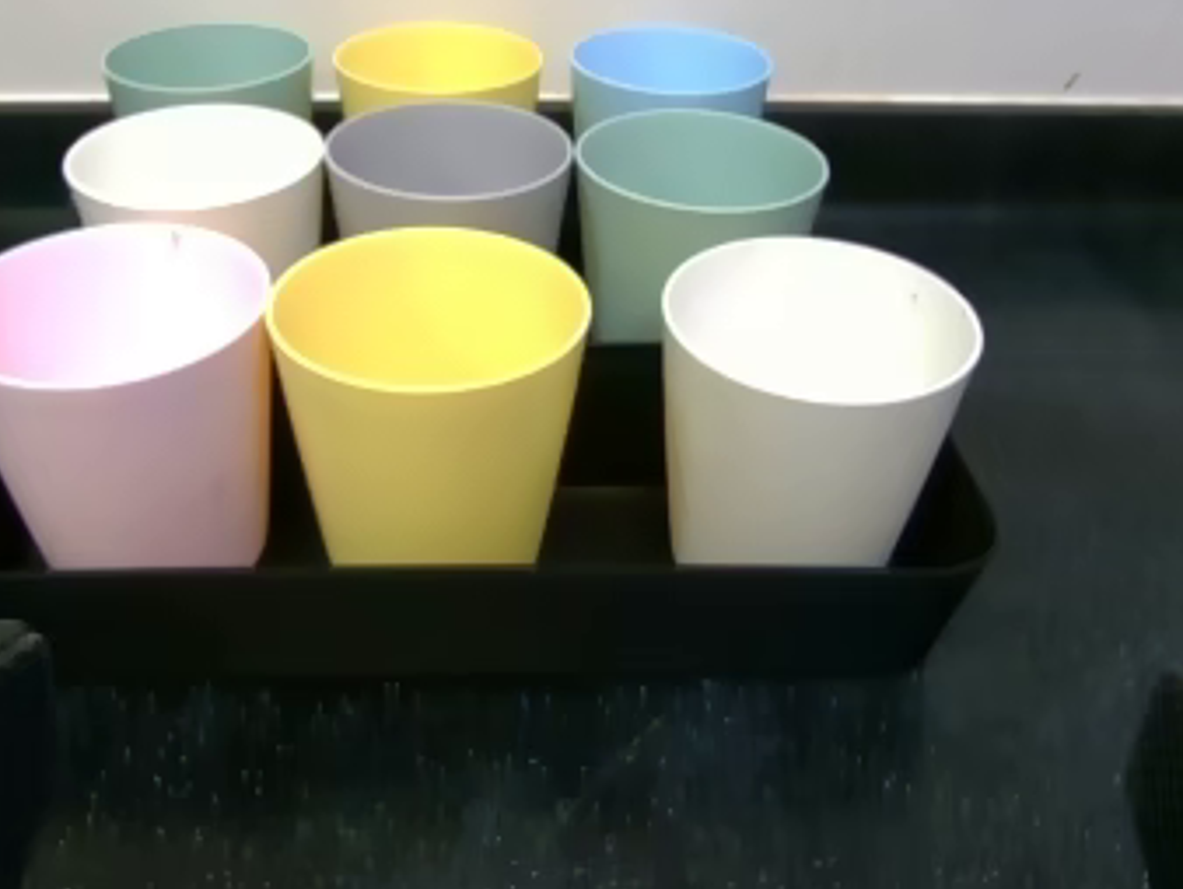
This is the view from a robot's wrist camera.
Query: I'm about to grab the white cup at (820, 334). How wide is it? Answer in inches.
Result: I'd estimate 2.6 inches.
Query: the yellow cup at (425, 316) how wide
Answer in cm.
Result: Just about 6.5 centimetres.
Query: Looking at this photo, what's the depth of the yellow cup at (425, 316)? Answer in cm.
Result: Depth: 29.9 centimetres.
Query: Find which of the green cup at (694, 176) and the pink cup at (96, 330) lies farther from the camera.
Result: The green cup is further away.
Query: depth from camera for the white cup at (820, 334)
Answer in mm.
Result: Close to 305 millimetres.
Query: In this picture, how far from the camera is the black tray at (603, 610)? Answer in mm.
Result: It's roughly 273 millimetres from the lens.
